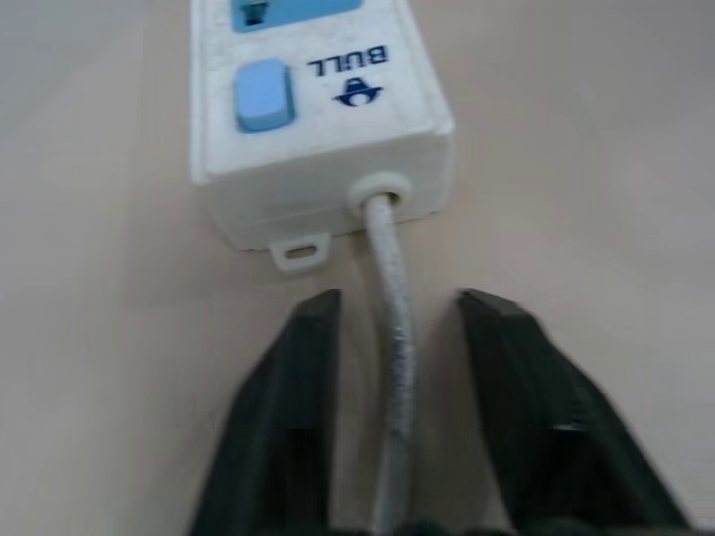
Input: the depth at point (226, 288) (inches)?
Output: The depth of point (226, 288) is 4.4 in.
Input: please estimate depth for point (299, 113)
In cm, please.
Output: From the lens, point (299, 113) is about 9.7 cm away.
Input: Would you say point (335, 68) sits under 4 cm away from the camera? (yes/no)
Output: no
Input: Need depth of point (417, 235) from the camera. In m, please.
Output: Point (417, 235) is at a depth of 0.114 m.
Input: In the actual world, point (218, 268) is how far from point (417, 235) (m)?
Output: In the real scene, point (218, 268) and point (417, 235) are separated by 0.052 m, point to point.
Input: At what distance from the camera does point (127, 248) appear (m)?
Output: From the lens, point (127, 248) is about 0.121 m away.
